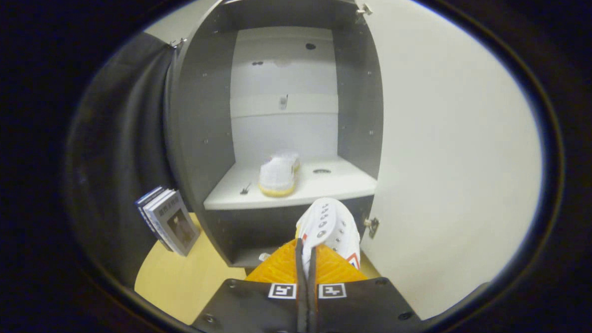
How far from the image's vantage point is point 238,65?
0.414 m

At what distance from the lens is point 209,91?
29.3 centimetres

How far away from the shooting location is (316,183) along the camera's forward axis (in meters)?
0.325

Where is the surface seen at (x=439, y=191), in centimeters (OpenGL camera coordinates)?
(18.3, -3.4, -14.6)

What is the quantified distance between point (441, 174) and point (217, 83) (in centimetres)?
49.8

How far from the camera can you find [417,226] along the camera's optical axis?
0.181 meters

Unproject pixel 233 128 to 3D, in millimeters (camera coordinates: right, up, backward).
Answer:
(-201, 139, -483)

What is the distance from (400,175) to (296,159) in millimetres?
247

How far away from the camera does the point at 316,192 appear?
284 mm

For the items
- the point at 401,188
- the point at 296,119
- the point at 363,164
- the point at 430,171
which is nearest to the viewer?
the point at 430,171

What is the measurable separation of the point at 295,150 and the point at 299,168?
122 millimetres

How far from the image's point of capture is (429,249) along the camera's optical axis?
0.477ft

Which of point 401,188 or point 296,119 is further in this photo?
point 296,119

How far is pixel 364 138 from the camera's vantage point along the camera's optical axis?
0.346m

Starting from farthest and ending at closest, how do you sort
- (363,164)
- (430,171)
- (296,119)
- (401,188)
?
(296,119) → (363,164) → (401,188) → (430,171)

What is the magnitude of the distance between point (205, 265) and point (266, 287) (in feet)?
1.783

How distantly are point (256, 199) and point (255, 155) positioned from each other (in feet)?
0.926

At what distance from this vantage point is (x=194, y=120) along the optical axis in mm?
243

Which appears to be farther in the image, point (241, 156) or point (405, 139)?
point (241, 156)

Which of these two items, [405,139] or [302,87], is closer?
[405,139]

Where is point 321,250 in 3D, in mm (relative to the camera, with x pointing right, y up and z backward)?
(20, -78, -115)

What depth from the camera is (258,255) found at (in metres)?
0.333

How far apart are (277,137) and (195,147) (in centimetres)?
29.0
